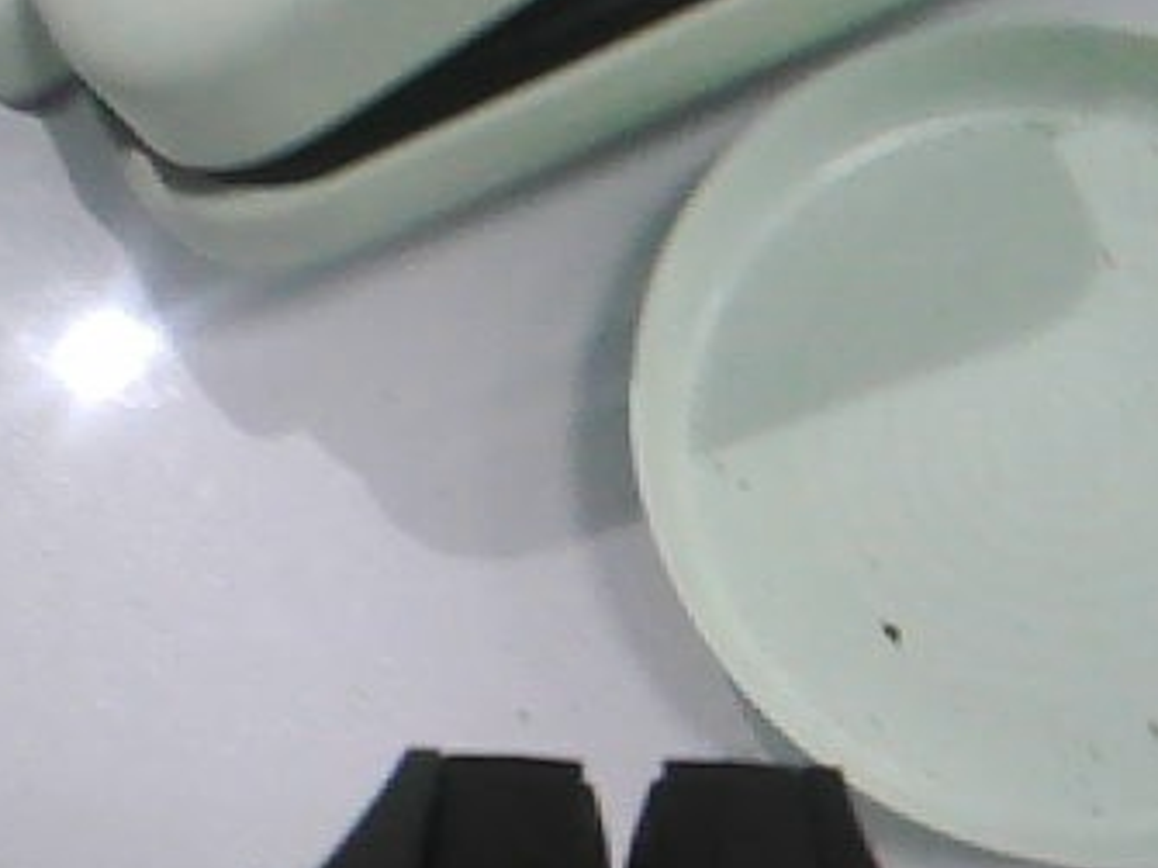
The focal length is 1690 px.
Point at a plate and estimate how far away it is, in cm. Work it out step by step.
Location: (1087, 427)
Opposite edges: (1085, 29), (1085, 866)
Span in the image = 866 - 29 = 837 px
Actual span ~ 18.5 cm
Depth = focal length * actual span / span in the image = 1690 * 18.5 / 837 = 37.4 cm
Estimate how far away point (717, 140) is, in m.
0.40
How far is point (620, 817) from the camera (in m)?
0.35
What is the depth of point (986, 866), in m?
0.34
